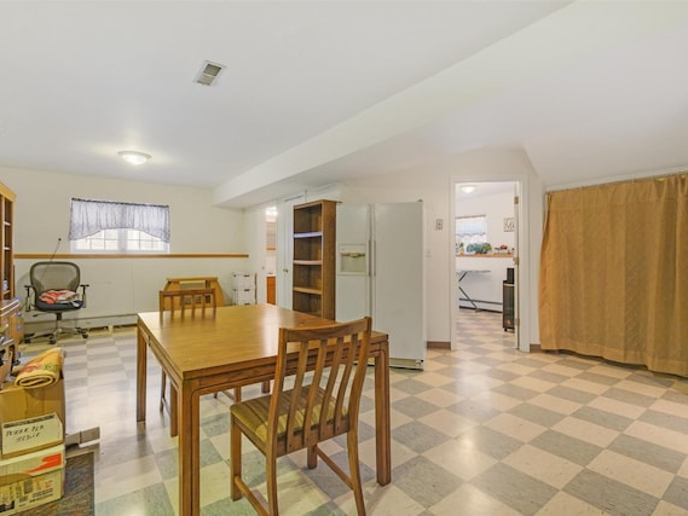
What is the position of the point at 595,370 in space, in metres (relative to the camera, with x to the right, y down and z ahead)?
(2.48, 1.11, 3.49)

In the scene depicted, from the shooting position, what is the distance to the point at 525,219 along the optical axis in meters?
4.13

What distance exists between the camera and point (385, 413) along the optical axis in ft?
5.69

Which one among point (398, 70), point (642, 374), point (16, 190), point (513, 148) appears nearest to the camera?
point (398, 70)

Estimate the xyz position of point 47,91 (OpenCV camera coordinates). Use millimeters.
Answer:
(-2225, -1253, 2566)

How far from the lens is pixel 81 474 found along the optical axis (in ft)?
5.88

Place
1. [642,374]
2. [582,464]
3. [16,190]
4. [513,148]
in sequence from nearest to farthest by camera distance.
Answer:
[582,464] < [642,374] < [513,148] < [16,190]

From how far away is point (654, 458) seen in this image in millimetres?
1980

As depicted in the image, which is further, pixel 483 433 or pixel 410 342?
pixel 410 342

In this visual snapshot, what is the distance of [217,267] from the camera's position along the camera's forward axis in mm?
6554

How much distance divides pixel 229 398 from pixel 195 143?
8.89ft

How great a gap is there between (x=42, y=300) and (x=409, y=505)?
505 centimetres

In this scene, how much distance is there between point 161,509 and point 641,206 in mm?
4451

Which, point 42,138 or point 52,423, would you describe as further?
point 42,138

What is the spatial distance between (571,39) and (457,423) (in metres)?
2.32

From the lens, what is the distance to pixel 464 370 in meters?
3.46

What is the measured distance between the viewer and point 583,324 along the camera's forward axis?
382 centimetres

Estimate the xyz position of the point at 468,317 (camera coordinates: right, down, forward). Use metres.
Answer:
(2.28, 1.09, 6.45)

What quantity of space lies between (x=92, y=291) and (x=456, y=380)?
5.33 meters

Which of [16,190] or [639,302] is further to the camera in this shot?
[16,190]

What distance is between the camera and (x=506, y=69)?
1995 mm

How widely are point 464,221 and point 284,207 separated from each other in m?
4.33

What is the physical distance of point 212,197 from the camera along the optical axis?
6478 mm
